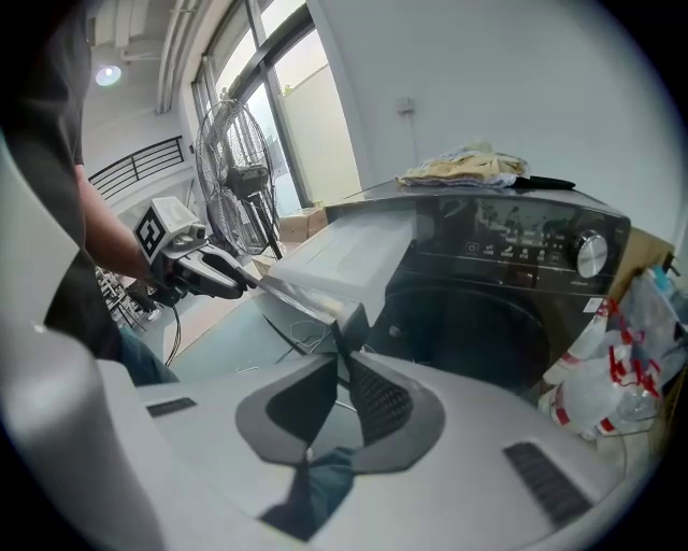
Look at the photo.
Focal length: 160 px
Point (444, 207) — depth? Its depth is about 21 cm.
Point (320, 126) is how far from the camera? Depth: 120 cm.
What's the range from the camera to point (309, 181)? The camera is 168 cm from point (309, 181).
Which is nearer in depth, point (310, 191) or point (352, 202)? Point (352, 202) is closer.
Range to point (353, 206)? About 31 cm.
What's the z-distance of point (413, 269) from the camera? Close to 28 cm.
